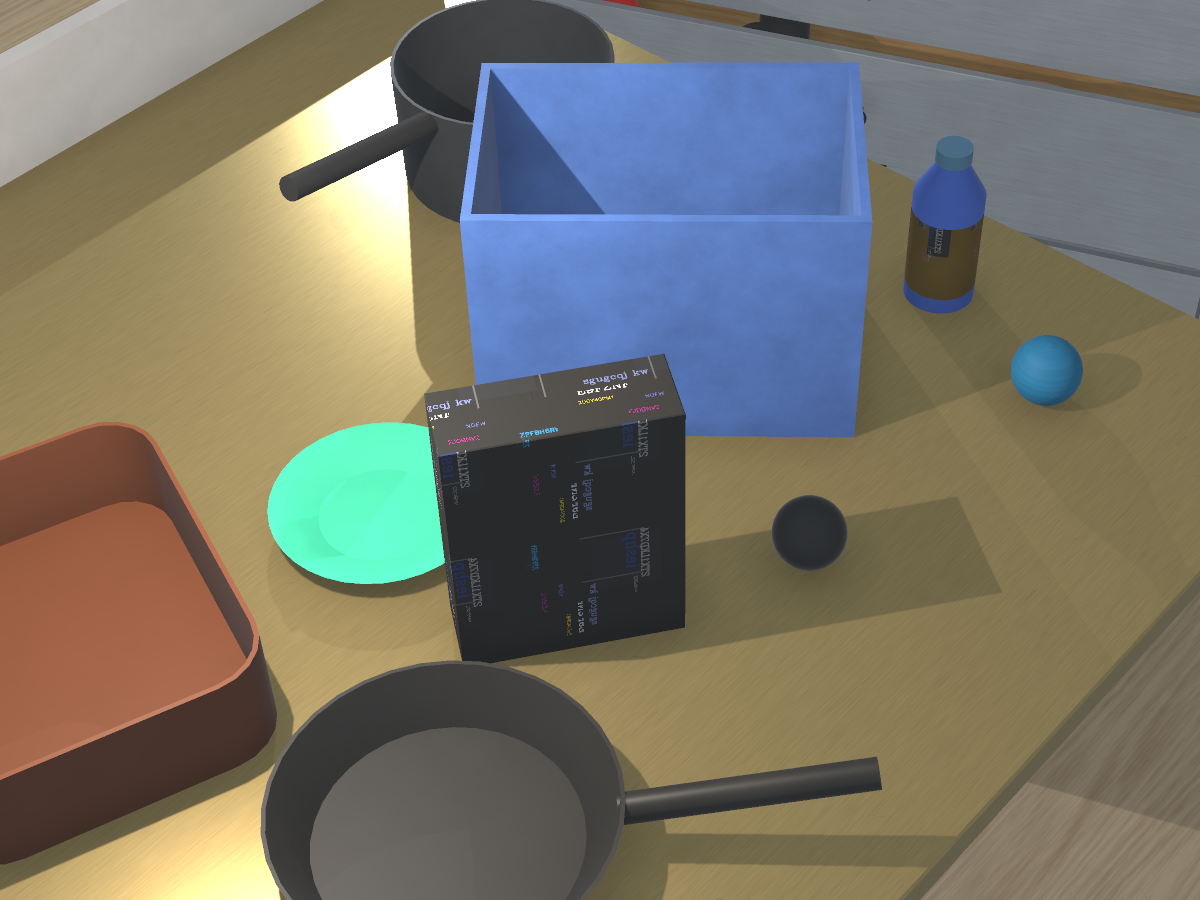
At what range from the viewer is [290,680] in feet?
4.85

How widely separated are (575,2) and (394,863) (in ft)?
4.73

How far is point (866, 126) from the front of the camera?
8.213ft

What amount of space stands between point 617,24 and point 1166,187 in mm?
693

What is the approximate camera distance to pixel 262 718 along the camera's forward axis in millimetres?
1419

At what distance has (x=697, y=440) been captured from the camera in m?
1.64

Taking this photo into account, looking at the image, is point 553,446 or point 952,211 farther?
point 952,211

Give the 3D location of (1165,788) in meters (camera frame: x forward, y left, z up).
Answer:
(2.485, -0.687, -0.411)

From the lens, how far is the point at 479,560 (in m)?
1.40

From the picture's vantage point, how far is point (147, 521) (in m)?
1.59

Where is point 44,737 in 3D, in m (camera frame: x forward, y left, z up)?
(1.444, 0.392, -0.203)

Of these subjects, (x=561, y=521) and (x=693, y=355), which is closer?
(x=561, y=521)

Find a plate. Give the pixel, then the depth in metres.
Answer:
(360, 505), 1.593 metres

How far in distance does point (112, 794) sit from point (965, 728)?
23.14 inches

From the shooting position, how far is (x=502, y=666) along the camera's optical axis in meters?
1.42

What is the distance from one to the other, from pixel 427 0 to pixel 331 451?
2.188 ft

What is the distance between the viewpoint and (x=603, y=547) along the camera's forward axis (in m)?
1.42

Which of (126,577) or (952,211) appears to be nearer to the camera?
(126,577)
